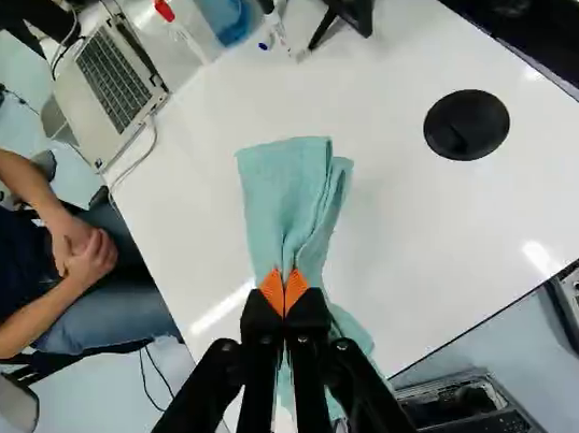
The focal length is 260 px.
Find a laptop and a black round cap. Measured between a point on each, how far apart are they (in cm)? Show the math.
Laptop: at (114, 85), depth ≈ 52.9 cm
Black round cap: at (466, 124), depth ≈ 31.1 cm
Difference in the image plane ≈ 59.7 cm
Depth difference = 52.9 - 31.1 = 21.8 cm
Total distance = √(difference in the image plane² + depth difference²) = √(59.7² + 21.8²) = 63.6 cm
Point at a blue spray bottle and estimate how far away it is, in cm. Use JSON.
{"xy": [217, 5], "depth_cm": 38.4}
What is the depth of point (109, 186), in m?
0.521
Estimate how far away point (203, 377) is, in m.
0.109
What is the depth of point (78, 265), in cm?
65.2
